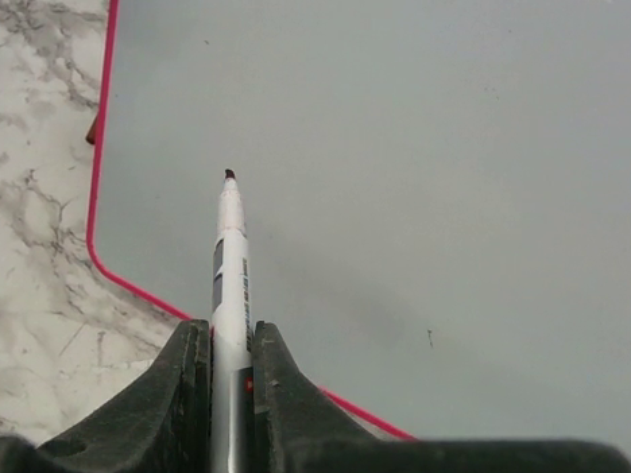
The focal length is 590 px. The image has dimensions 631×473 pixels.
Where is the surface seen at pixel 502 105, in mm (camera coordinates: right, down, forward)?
(81, -57, 267)

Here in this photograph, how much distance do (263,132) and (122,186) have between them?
11.1cm

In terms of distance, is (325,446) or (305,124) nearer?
(325,446)

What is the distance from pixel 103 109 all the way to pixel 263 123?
113mm

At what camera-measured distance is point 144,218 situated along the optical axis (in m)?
0.37

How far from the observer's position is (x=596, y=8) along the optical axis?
9.58 inches

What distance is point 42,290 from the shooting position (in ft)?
1.39

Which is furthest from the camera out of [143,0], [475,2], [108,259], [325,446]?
[108,259]

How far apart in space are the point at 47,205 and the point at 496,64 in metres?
0.36

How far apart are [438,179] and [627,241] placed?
0.276ft

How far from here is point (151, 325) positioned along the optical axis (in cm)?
40.8

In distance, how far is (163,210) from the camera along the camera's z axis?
0.36 metres

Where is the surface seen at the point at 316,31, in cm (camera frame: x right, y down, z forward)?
(-0.1, -9.9, 28.9)

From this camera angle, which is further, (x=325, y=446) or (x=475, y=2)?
(x=475, y=2)

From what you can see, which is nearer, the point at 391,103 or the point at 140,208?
the point at 391,103

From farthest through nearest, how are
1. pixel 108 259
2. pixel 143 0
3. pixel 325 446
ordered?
pixel 108 259 > pixel 143 0 > pixel 325 446

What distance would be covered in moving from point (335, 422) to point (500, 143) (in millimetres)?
216

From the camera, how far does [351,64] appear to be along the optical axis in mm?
287

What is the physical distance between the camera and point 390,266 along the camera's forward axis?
12.28 inches

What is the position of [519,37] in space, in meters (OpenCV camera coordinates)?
(0.084, -0.083, 0.256)

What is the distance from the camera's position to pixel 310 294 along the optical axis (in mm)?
336

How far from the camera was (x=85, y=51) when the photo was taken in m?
0.56

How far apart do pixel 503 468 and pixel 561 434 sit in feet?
1.00
